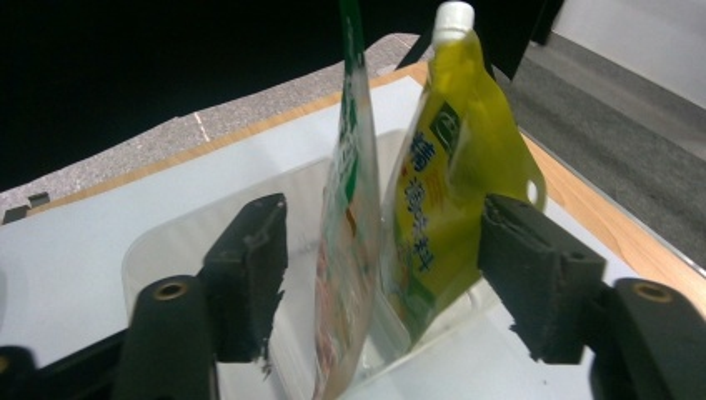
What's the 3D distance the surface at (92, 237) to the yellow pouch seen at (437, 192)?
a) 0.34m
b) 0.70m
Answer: a)
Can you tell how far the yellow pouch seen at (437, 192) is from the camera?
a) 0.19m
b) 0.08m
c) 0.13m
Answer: a)
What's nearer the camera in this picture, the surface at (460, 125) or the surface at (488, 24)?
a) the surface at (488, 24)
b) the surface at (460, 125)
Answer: b)
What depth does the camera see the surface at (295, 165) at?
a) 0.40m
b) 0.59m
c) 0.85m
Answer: a)
